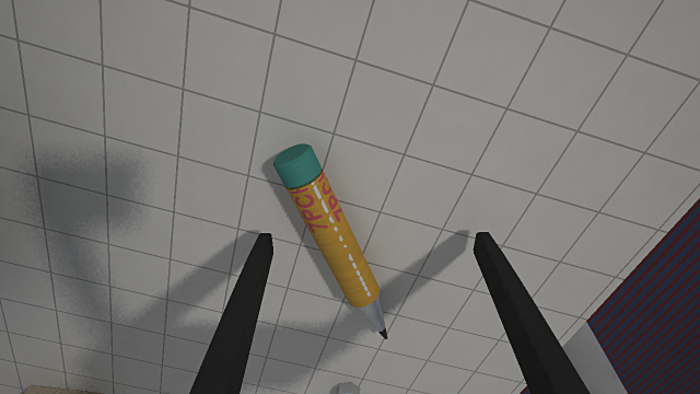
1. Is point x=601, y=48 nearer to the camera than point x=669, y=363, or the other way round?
point x=601, y=48
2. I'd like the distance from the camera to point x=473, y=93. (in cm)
roughly 14cm
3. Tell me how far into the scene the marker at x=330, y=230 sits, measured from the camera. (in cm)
roughly 16cm
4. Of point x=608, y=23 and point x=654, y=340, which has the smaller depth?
point x=608, y=23
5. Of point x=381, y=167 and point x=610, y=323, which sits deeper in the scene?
point x=610, y=323
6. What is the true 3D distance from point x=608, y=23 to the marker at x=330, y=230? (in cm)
roughly 12cm
